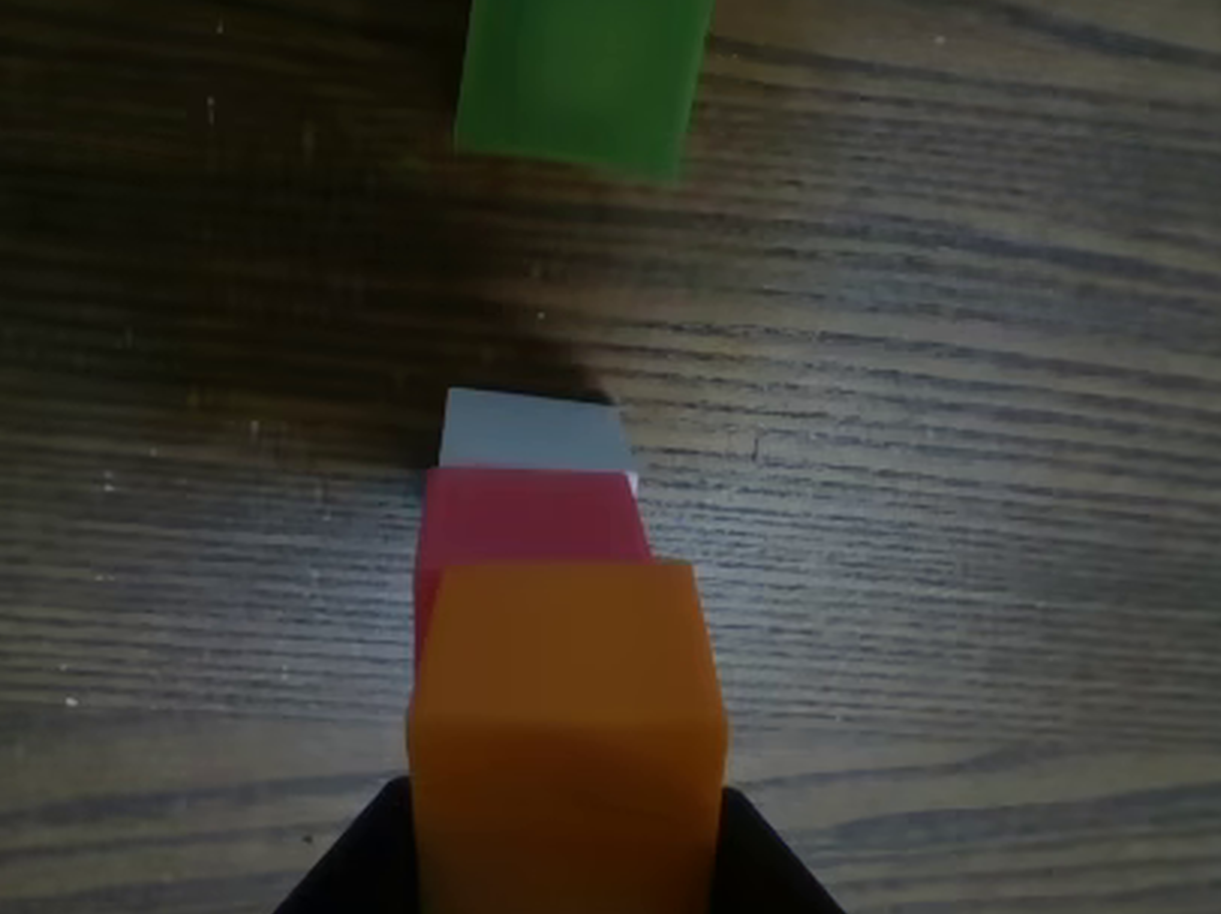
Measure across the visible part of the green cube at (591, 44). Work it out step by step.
Actual size: about 2.5 cm
Edge pixels: (474, 27), (700, 61)
Size in pixels = sqrt((700 - 474)^2 + (61 - 27)^2) = 229 px
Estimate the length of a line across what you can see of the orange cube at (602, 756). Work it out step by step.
Actual size: about 2.5 cm
Edge pixels: (410, 756), (723, 756)
Size in pixels = 723 - 410 = 313 px
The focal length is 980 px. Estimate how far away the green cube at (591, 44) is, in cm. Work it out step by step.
Depth = focal length * actual size / size in pixels = 980 * 2.5 / 229 = 10.7 cm
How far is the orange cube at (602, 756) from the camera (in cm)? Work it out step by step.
Depth = focal length * actual size / size in pixels = 980 * 2.5 / 313 = 7.8 cm
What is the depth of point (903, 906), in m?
0.194
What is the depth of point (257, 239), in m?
0.136
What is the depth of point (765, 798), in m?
0.181
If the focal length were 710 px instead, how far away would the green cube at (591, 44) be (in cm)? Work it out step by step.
Depth = focal length * actual size / size in pixels = 710 * 2.5 / 229 = 7.8 cm
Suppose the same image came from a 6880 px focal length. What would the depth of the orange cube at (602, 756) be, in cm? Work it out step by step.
Depth = focal length * actual size / size in pixels = 6880 * 2.5 / 313 = 55.0 cm
